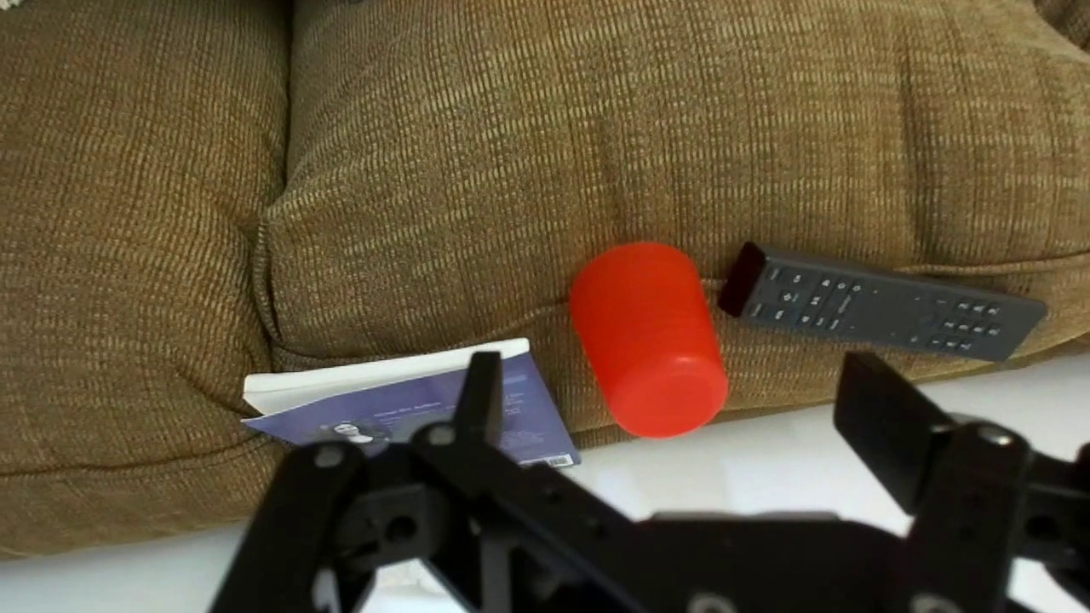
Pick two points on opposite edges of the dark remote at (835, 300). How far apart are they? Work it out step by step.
Real span ≈ 18.0 cm
Endpoints: (727, 279), (1025, 338)
Span in pixels = √((1025 - 727)² + (338 - 279)²) = 304 px
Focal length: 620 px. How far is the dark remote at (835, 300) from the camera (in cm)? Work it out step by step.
Distance from the camera = focal length × real span / span in pixels = 620 × 18.0 / 304 = 36.7 cm
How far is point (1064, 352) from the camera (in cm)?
50.4
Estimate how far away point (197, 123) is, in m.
0.389
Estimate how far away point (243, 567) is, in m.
0.083
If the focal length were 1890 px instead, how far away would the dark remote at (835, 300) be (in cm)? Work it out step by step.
Distance from the camera = focal length × real span / span in pixels = 1890 × 18.0 / 304 = 111.9 cm
